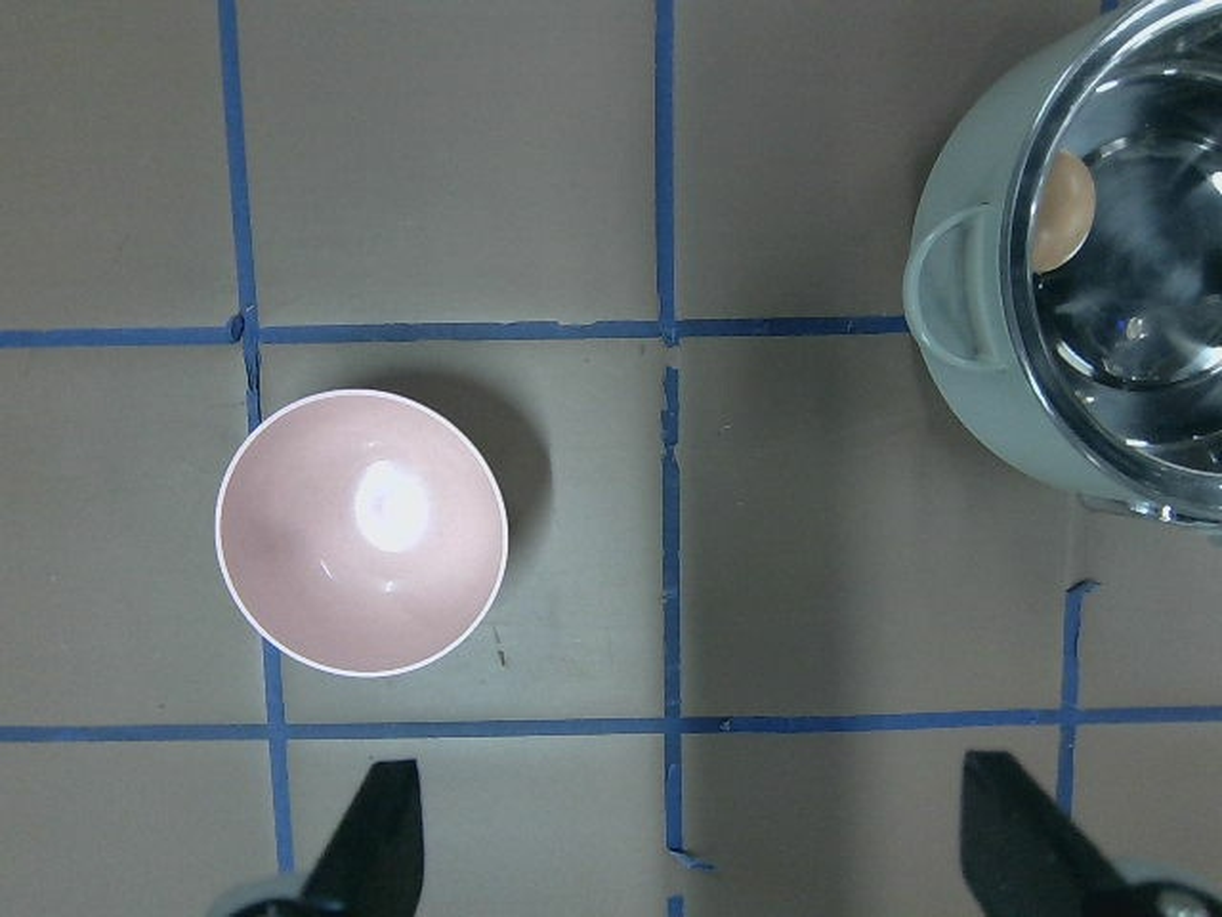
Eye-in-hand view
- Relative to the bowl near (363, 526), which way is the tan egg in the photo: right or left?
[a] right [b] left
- [a]
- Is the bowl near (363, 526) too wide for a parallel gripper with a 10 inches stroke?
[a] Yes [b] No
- [b]
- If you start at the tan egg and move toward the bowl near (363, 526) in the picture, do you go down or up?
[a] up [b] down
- [b]
